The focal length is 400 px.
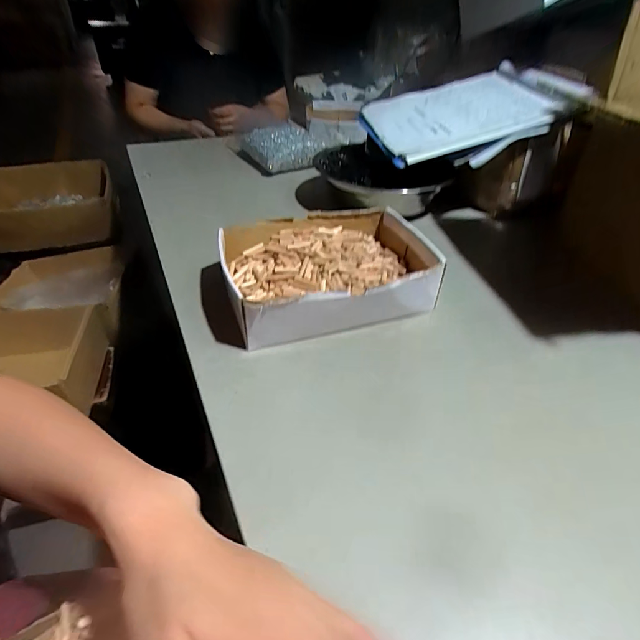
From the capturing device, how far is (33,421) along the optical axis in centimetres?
30.4

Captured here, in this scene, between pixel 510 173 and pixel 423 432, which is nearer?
pixel 423 432

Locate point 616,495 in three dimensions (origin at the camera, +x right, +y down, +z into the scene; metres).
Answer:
(0.262, 0.156, 0.355)

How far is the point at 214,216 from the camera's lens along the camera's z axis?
1014mm

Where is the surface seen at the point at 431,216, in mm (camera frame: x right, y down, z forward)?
(195, -180, 700)

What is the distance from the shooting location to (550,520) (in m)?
0.37

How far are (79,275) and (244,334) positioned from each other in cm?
85.5

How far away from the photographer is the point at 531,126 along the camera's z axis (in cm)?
59.3

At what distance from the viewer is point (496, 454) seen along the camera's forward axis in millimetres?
392

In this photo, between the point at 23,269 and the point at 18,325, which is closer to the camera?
the point at 18,325

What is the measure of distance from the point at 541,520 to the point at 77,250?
1212mm

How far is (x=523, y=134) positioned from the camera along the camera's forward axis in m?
0.60

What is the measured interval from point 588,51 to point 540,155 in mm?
290

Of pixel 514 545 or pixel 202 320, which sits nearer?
pixel 514 545

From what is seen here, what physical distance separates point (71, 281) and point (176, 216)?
0.32 metres

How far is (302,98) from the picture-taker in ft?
6.07

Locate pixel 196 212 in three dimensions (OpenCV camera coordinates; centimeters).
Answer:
(-32.2, -27.9, 104.3)

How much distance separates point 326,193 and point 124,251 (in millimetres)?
675

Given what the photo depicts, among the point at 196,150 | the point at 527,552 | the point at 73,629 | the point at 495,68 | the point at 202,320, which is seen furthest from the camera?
the point at 196,150

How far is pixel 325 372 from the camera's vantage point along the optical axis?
42.0 centimetres

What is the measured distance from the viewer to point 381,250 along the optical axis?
1.837 ft

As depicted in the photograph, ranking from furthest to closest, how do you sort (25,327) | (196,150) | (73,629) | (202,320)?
(196,150)
(25,327)
(202,320)
(73,629)

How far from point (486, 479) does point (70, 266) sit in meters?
1.12
